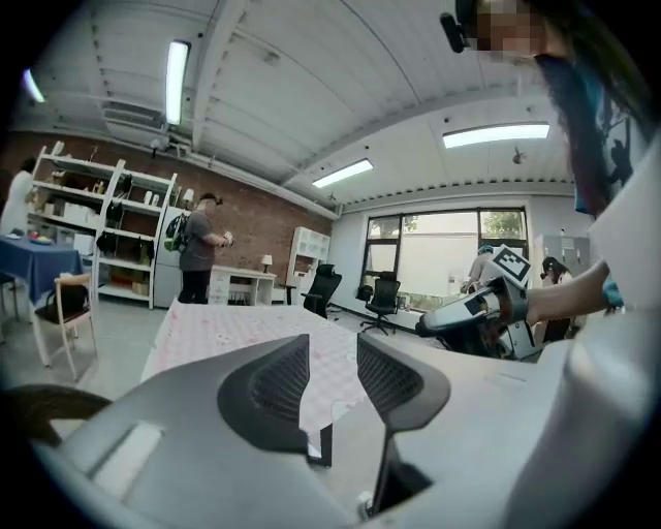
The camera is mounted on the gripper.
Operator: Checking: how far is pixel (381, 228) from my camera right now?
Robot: Depth: 3.92 m.
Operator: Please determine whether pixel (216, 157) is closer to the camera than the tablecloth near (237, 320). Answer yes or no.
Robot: no
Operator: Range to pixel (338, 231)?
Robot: Around 4.57 m.
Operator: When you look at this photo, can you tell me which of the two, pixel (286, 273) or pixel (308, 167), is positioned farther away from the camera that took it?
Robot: The more distant is pixel (286, 273).
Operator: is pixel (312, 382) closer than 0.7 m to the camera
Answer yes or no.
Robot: yes
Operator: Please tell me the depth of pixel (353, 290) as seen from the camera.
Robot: The camera is 3.93 m from pixel (353, 290).
